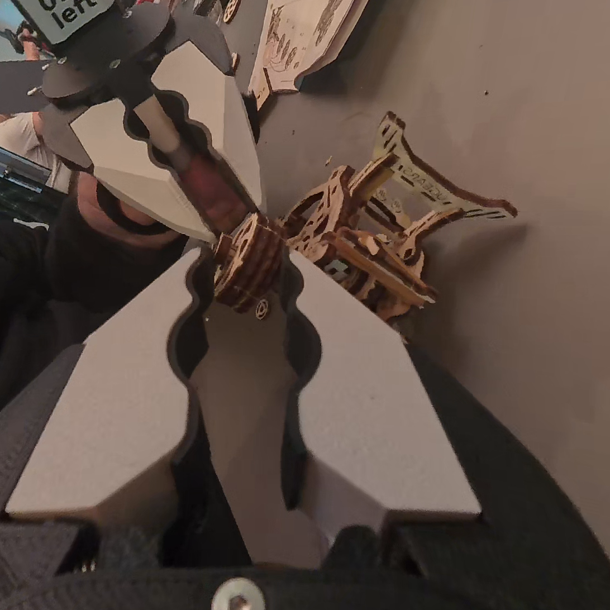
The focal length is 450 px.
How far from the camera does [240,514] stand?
0.251 meters

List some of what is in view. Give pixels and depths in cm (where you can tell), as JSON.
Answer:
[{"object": "light laser-cut wooden model", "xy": [376, 224]}, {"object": "toothed wooden wheel", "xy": [248, 271], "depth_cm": 13.5}]

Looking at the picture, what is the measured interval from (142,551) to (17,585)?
0.015 m

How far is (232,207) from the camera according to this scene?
156mm

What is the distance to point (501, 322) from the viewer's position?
165mm

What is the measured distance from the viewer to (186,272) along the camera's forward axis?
0.373 ft

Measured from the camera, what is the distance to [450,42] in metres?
0.216

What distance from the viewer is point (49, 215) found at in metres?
2.182

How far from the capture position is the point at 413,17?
0.241 m

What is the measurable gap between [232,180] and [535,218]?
10.4 centimetres

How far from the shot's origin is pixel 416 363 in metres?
0.093

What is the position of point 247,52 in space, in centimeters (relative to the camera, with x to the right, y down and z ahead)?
(-5.8, -23.9, 41.6)

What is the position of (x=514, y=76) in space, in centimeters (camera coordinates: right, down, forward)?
(7.9, -8.9, 18.5)

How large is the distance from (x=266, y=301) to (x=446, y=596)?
0.751 ft
